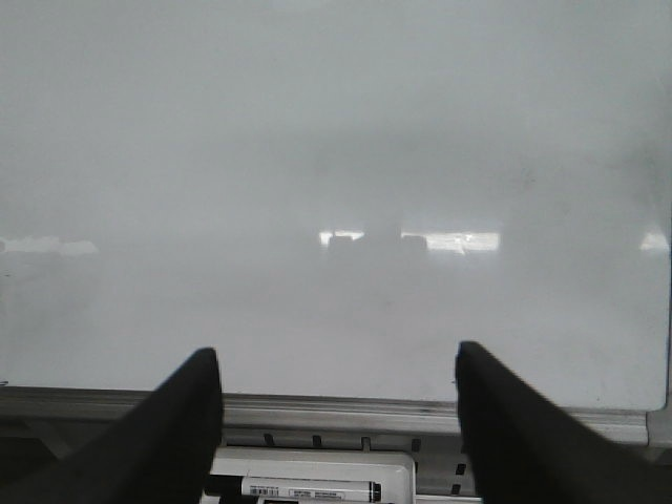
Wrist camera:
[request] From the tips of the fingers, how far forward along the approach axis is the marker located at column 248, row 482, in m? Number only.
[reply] 0.229
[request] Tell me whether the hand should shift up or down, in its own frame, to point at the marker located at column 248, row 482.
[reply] down
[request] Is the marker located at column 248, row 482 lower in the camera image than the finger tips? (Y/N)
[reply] Y
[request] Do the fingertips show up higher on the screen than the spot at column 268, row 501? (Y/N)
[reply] Y
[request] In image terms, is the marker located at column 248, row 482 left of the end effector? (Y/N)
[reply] Y
